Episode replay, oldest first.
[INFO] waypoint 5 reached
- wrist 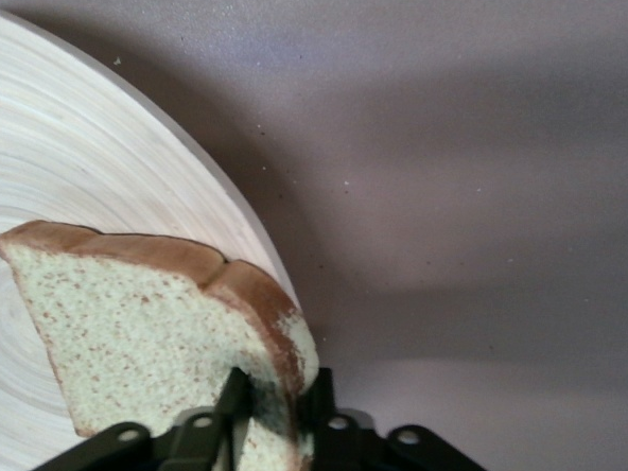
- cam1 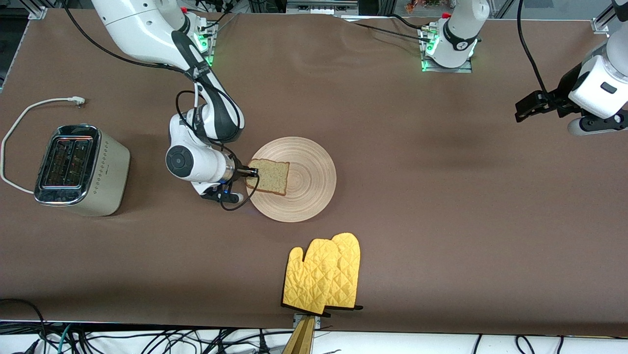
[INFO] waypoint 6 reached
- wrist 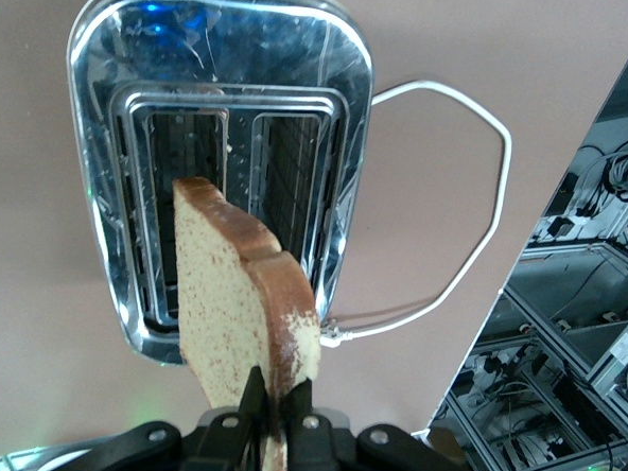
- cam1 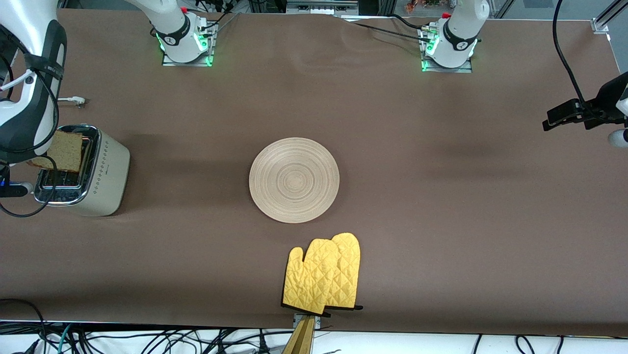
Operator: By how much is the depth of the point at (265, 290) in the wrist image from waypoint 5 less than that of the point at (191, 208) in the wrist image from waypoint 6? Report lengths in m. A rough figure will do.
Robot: 0.05m.
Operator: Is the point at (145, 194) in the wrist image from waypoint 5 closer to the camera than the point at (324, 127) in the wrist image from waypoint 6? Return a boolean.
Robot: True
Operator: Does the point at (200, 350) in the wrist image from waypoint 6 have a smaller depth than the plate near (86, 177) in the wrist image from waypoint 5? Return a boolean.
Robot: False
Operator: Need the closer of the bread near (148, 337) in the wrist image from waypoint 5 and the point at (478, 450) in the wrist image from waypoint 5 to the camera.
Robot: The bread near (148, 337) in the wrist image from waypoint 5.
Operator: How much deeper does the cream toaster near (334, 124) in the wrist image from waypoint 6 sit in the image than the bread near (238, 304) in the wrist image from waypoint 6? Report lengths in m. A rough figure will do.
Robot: 0.07m.
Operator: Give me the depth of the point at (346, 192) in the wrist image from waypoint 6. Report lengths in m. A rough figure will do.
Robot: 0.26m.
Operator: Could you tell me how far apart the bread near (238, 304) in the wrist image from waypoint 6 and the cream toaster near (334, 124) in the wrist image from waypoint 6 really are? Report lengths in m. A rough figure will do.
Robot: 0.12m.
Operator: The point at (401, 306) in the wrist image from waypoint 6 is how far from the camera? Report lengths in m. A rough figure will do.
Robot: 0.63m.
